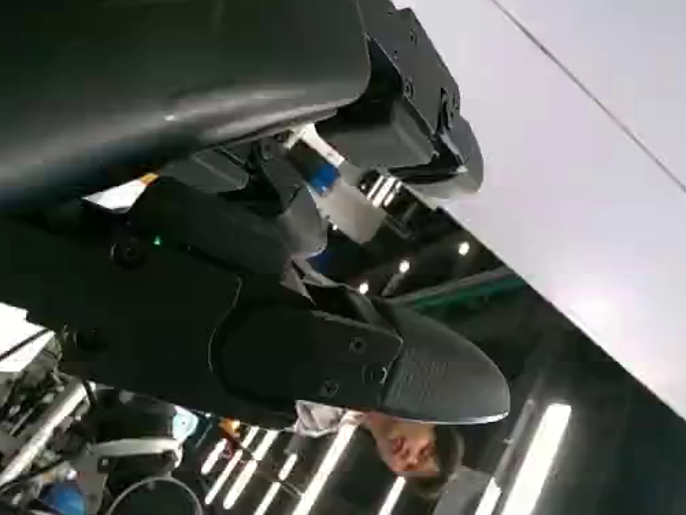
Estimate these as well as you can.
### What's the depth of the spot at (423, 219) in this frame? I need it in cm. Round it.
430 cm

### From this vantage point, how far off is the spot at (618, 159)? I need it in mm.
612 mm

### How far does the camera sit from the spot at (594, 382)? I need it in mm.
2931 mm

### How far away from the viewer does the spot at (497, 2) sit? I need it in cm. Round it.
55 cm

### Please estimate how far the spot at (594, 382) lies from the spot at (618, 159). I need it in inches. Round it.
106 in

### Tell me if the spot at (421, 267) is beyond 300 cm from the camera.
yep

